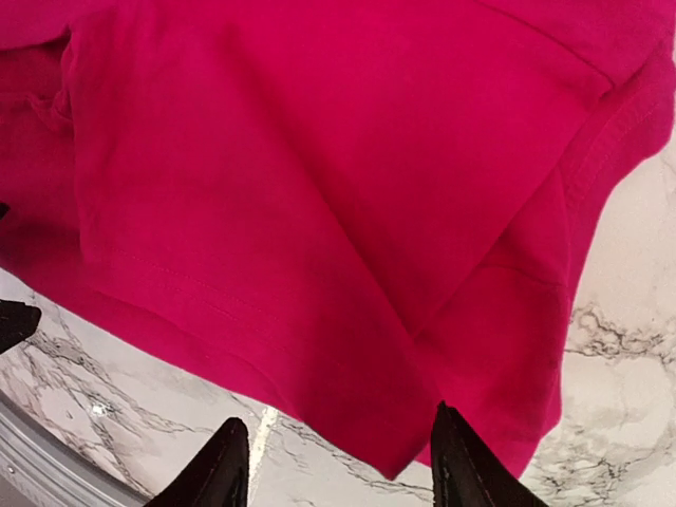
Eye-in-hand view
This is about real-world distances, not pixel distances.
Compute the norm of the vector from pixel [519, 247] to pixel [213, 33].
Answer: Approx. 13.1 centimetres
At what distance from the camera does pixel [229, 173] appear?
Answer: Approx. 12.1 centimetres
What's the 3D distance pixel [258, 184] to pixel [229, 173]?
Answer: Approx. 1.1 centimetres
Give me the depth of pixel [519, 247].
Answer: Approx. 10.5 centimetres
